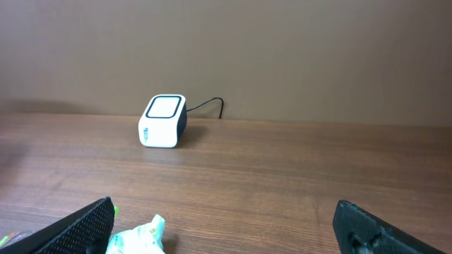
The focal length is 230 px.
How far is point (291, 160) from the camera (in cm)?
44.9
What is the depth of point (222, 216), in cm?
32.8
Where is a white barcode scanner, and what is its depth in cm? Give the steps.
Location: (162, 123)
Edges: (139, 121), (186, 121)
Size in the image = 186 - 139 = 47 px
Actual size ≈ 10.4 cm
Distance = focal length × actual size / size in the image = 230 × 10.4 / 47 = 50.9 cm
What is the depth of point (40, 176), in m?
0.435
